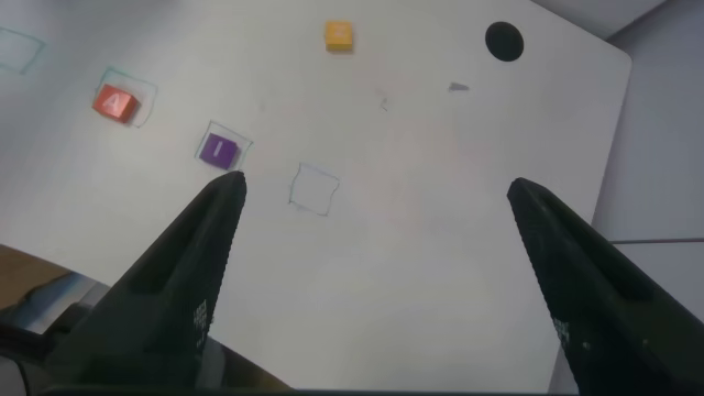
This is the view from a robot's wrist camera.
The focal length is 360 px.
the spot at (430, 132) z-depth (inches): 17.8
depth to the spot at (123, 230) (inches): 14.6
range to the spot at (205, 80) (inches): 16.0
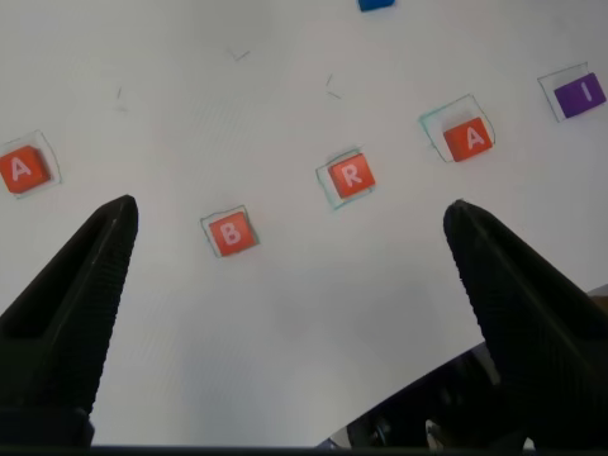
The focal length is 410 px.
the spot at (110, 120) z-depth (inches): 13.1
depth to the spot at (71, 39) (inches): 13.0
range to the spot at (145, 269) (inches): 13.2
